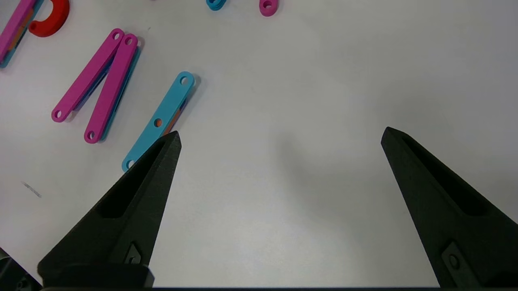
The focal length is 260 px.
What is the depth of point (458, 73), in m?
0.216
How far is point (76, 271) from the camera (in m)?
0.062
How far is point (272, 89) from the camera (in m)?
0.253
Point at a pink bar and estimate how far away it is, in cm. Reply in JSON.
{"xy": [79, 87], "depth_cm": 29.7}
